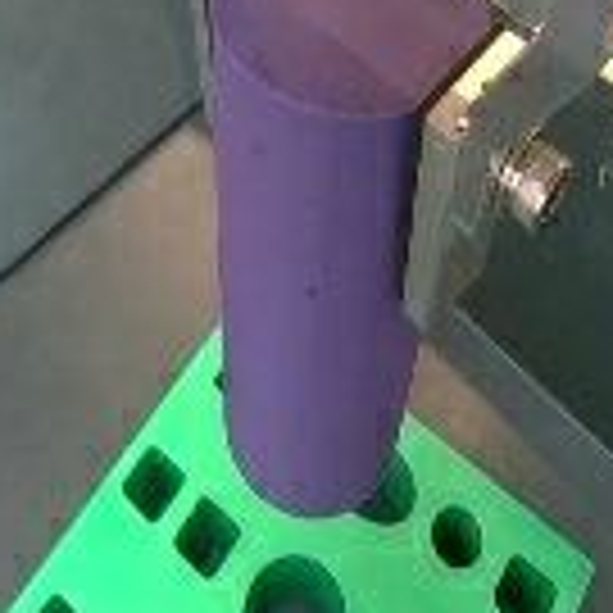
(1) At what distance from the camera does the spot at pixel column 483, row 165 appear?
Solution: Around 0.115 m.
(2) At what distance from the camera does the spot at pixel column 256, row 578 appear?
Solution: Around 0.361 m.
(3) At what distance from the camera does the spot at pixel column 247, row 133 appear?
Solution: Around 0.123 m.
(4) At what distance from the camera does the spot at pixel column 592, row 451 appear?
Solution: Around 0.447 m.
